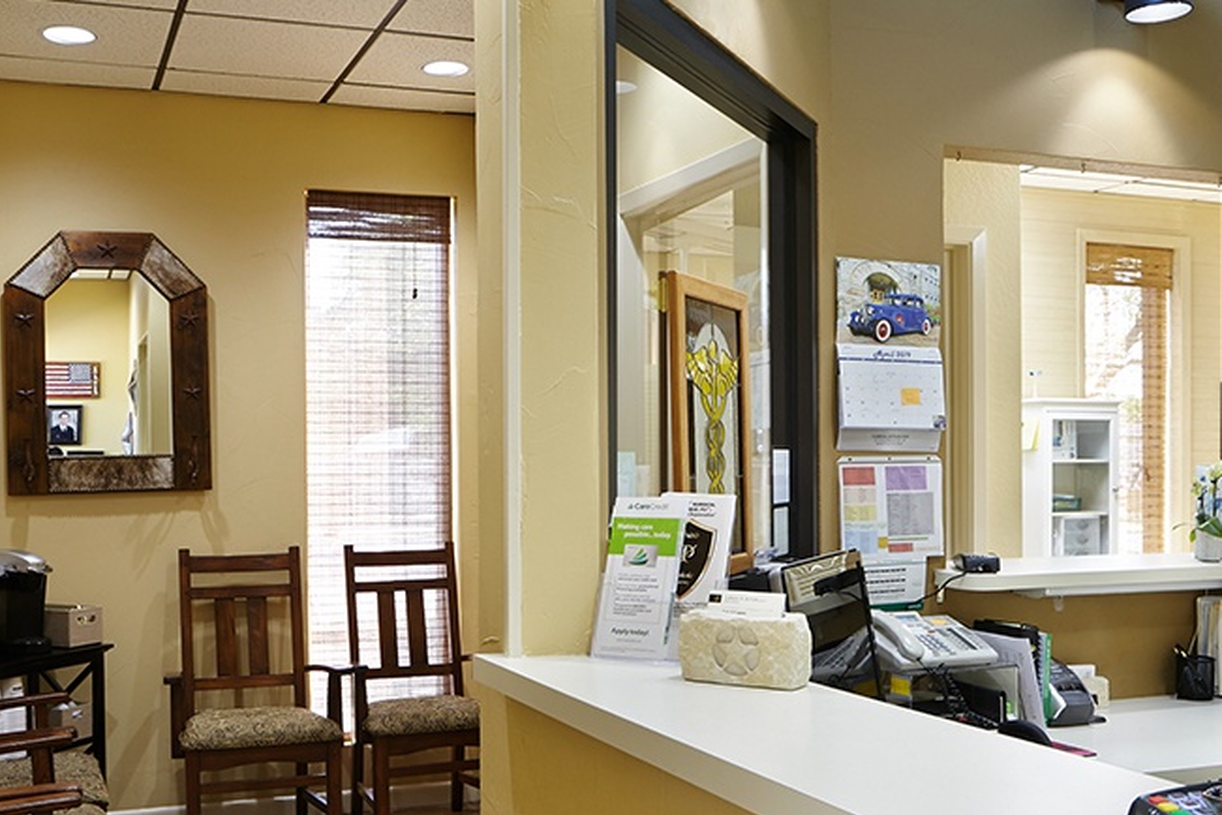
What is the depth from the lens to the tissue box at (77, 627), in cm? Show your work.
Opposite edges: (45, 625), (103, 625)
Physical size across the view ≈ 20.2 cm
Size in pixels = 103 - 45 = 58 px
Focal length ≈ 1300 px
Distance from the camera = focal length * physical size / size in pixels = 1300 * 20.2 / 58 = 452.8 cm
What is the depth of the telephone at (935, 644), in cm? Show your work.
Opposite edges: (875, 642), (995, 650)
Physical size across the view ≈ 27.7 cm
Size in pixels = sqrt((995 - 875)^2 + (650 - 642)^2) = 120 px
Distance from the camera = focal length * physical size / size in pixels = 1300 * 27.7 / 120 = 300.1 cm
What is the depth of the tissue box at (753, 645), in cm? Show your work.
Opposite edges: (678, 647), (811, 653)
Physical size across the view ≈ 19.6 cm
Size in pixels = sqrt((811 - 678)^2 + (653 - 647)^2) = 133 px
Distance from the camera = focal length * physical size / size in pixels = 1300 * 19.6 / 133 = 191.6 cm
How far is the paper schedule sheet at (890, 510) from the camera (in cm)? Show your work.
Opposite edges: (890, 456), (890, 563)
Physical size across the view ≈ 27.9 cm
Size in pixels = 563 - 456 = 107 px
Distance from the camera = focal length * physical size / size in pixels = 1300 * 27.9 / 107 = 339.0 cm
